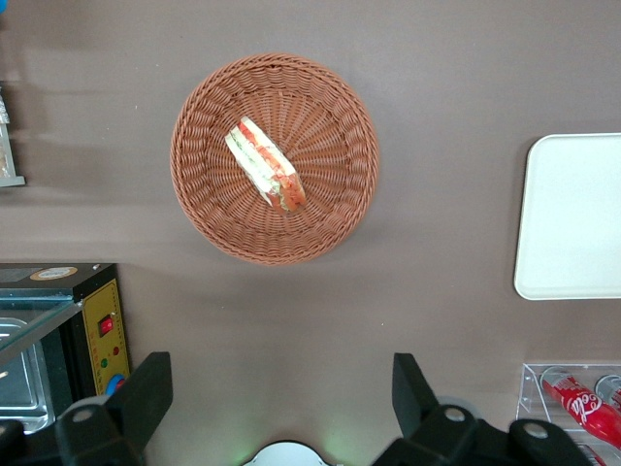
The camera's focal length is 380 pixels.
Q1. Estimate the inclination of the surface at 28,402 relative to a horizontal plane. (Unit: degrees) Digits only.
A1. 5

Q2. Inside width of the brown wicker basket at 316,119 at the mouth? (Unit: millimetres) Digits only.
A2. 273

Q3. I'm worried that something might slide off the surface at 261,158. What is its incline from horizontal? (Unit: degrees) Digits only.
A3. 48

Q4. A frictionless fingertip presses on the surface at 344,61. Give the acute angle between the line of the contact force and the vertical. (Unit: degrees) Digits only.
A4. 0

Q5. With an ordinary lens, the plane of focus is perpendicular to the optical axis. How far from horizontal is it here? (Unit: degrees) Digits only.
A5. 13

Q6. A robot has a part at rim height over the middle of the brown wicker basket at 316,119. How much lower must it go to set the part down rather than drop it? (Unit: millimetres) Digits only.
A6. 47

